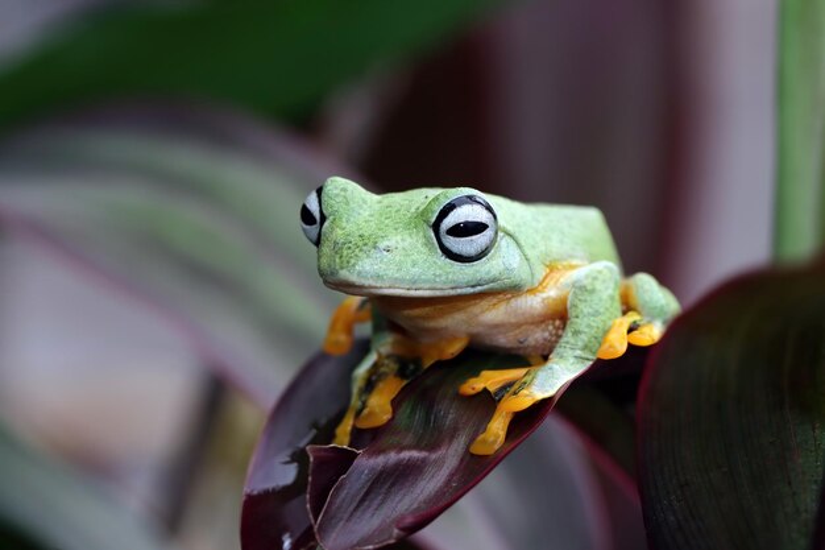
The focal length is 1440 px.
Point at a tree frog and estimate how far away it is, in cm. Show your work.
Position in the image: (475, 293)
Edges: (319, 272), (672, 317)
Apparent size = √((672 - 319)² + (317 - 272)²) = 356 px
Physical size ≈ 4.9 cm
Depth = focal length × physical size / apparent size = 1440 × 4.9 / 356 = 19.8 cm
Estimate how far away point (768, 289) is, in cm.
17.1
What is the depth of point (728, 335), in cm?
17.3
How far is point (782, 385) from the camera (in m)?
0.166
